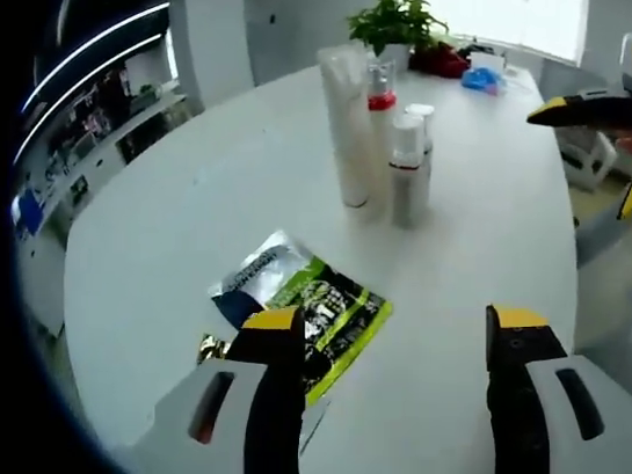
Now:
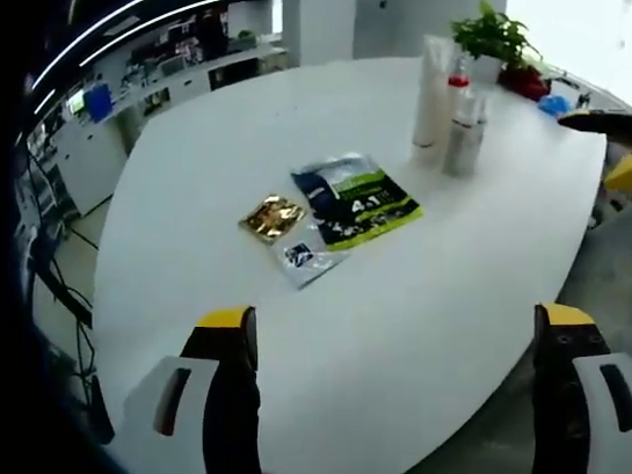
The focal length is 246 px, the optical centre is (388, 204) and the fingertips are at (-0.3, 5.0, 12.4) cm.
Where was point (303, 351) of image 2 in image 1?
out of view
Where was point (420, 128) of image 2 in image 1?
[348, 183]
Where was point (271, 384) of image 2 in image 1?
out of view
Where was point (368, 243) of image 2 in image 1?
[342, 377]
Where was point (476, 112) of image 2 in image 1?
[419, 145]
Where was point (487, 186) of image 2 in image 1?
[452, 225]
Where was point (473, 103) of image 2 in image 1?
[414, 135]
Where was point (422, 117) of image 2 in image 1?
[345, 170]
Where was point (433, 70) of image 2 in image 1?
[343, 96]
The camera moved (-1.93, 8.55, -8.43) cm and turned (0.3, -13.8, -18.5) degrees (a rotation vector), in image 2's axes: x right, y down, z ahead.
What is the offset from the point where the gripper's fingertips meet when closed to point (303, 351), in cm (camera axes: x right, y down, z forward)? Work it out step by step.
In image 1: out of view, so can't triangulate
Depth ≈ 15.8 cm
Right of the camera ≈ -6.6 cm
Down from the camera ≈ 11.4 cm
From the fingertips = (right, down, depth) - fingertips = (-6.6, 11.4, 15.8) - (-0.3, 5.0, 12.4) = (-6.3, 6.4, 3.4) cm
Between the fingers? no
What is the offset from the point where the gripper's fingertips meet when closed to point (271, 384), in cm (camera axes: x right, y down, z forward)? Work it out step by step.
In image 1: out of view, so can't triangulate
Depth ≈ 13.3 cm
Right of the camera ≈ -8.8 cm
Down from the camera ≈ 13.6 cm
From the fingertips = (right, down, depth) - fingertips = (-8.8, 13.6, 13.3) - (-0.3, 5.0, 12.4) = (-8.5, 8.6, 0.9) cm
Between the fingers? no
